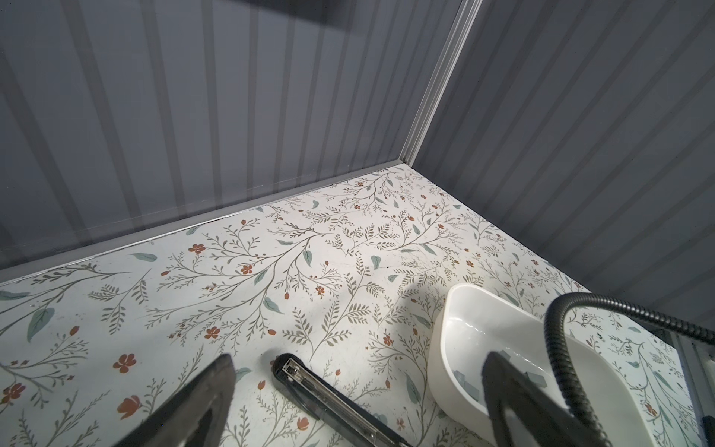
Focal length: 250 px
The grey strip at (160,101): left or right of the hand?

Left

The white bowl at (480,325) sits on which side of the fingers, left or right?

Right

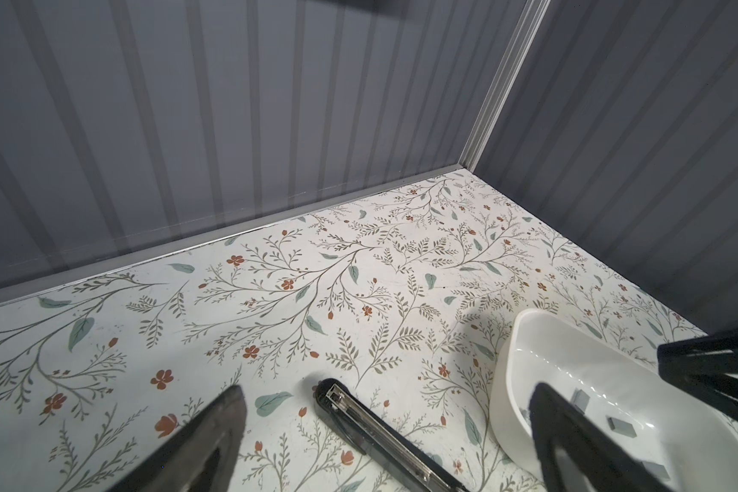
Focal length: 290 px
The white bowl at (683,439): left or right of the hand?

Right

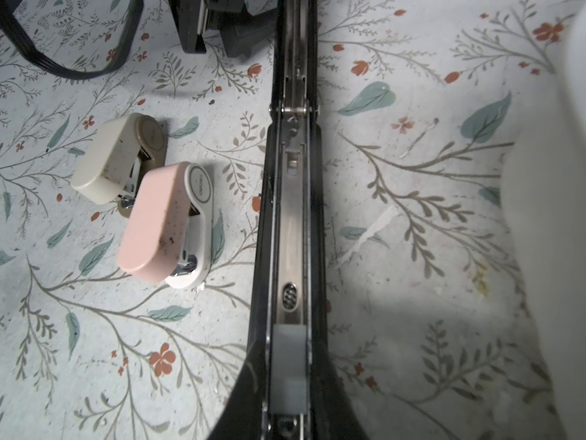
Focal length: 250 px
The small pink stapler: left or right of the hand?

Left

